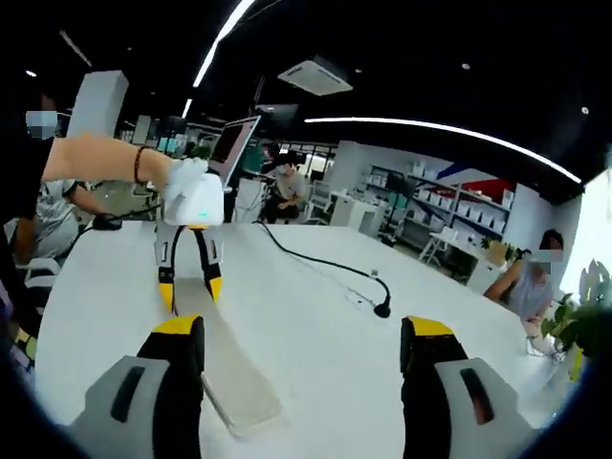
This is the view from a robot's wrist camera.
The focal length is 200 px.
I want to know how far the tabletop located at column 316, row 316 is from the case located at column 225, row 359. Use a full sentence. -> The Euclidean distance from the tabletop located at column 316, row 316 to the case located at column 225, row 359 measures 177 mm.
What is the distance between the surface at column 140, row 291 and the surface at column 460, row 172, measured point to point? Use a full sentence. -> Between the surface at column 140, row 291 and the surface at column 460, row 172, the distance is 5140 mm.
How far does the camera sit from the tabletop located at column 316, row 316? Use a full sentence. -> Judging by eye, the tabletop located at column 316, row 316 is 327 mm from the camera.
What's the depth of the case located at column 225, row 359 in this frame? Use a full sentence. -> The case located at column 225, row 359 sits 192 mm from the camera.
